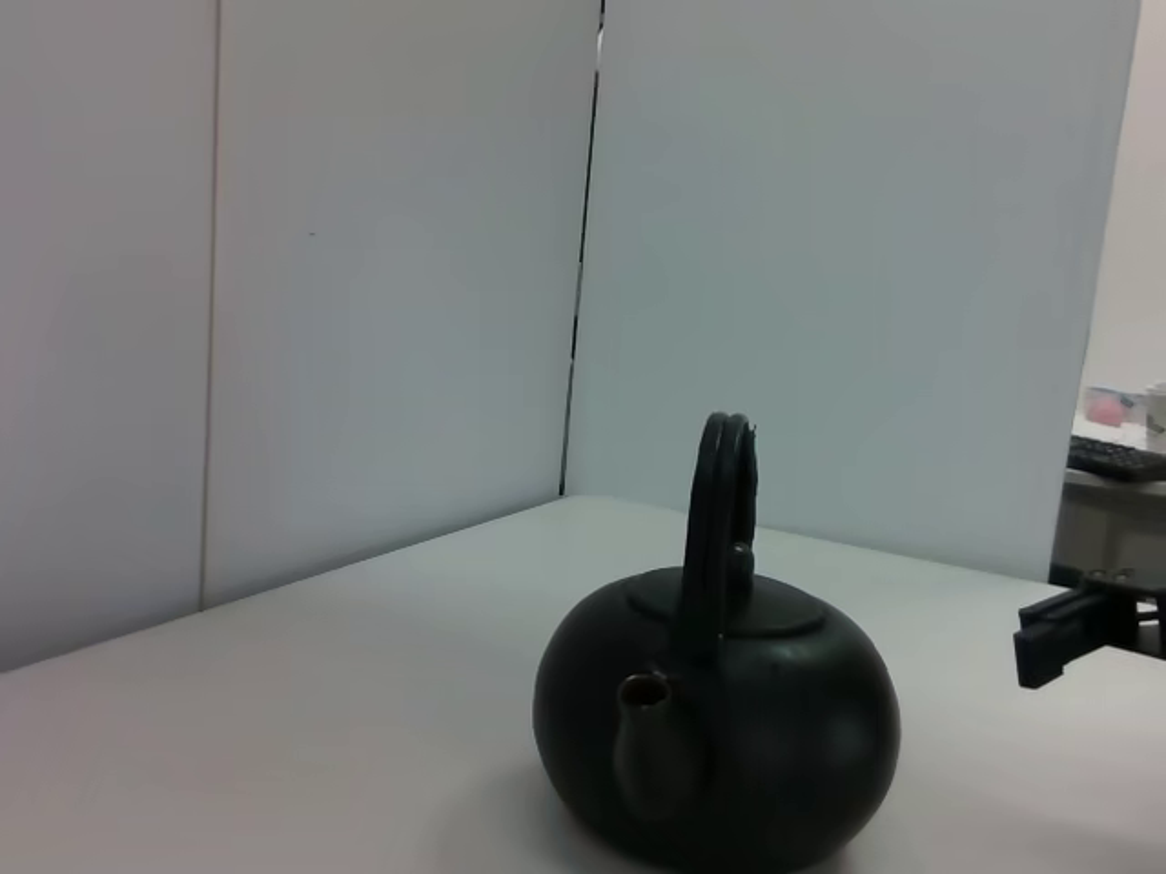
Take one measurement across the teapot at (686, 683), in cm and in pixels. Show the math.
Real size ≈ 11.7 cm
Edge pixels: (544, 763), (827, 605)
Apparent size = sqrt((827 - 544)^2 + (763 - 605)^2) = 324 px
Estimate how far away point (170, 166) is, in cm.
55.9
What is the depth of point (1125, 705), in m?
0.58
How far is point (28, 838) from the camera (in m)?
0.38
